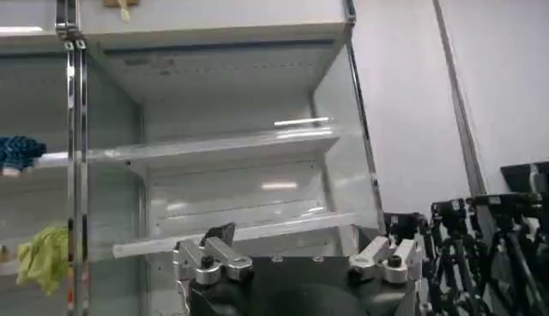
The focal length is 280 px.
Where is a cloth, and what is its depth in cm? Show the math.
Pixel: (43, 255)
Edges: (42, 231), (42, 288)
Size in pixels = 288 - 231 = 57 px
Actual size ≈ 18.0 cm
Depth = focal length × actual size / size in pixels = 280 × 18.0 / 57 = 88.4 cm
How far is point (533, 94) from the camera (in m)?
2.034
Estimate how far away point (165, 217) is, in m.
1.347
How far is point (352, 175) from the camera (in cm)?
113.6
